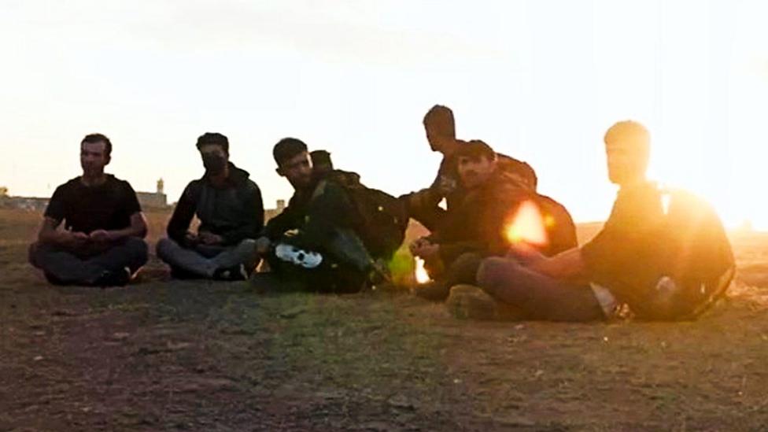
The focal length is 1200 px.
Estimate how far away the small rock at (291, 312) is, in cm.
778.5
